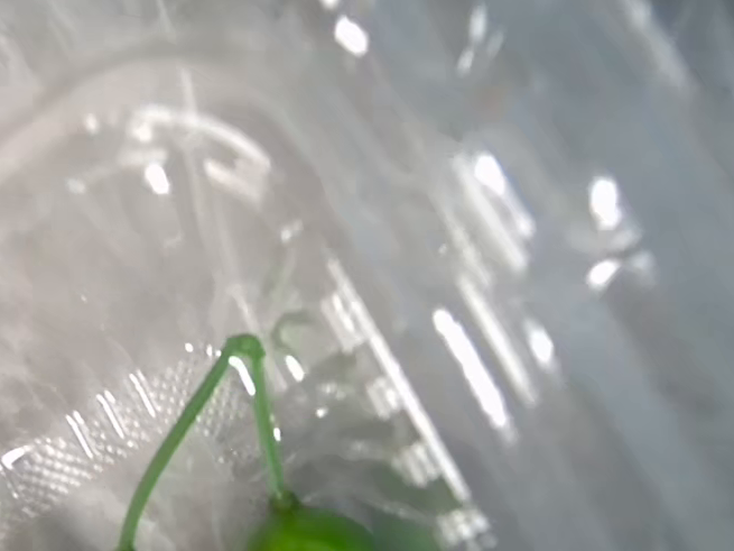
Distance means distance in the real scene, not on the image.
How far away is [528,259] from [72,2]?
0.08 metres

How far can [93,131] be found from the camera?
12.2 cm

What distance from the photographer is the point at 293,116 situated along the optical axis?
126mm

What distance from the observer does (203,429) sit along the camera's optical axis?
0.12 m

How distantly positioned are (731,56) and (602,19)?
0.02m

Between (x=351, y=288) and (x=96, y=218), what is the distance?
0.04 metres

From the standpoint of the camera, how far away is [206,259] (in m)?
0.12

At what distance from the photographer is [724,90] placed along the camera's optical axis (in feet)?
0.43

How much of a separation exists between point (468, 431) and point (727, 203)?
4.7cm

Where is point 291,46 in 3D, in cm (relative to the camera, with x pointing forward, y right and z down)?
(12.7, -1.3, -3.4)

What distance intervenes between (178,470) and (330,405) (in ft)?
0.08

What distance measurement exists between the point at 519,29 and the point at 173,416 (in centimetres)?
7.6

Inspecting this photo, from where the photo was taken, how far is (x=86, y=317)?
0.382ft

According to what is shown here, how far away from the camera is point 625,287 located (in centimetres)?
12.6

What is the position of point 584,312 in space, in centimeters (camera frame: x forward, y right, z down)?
(12.5, 3.0, 0.6)

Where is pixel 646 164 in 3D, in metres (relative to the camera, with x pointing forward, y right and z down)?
(0.130, 0.038, -0.014)

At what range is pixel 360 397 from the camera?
0.12 m

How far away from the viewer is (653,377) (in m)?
0.12
